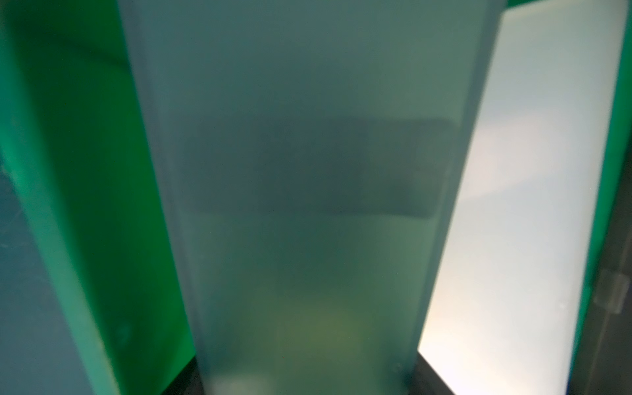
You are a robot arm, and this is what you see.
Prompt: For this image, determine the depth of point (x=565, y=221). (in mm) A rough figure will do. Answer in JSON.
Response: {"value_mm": 100}

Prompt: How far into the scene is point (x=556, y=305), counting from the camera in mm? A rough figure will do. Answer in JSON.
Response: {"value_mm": 111}

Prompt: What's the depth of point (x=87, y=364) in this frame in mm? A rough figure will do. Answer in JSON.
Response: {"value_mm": 68}

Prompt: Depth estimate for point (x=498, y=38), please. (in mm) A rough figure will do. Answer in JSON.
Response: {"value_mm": 84}

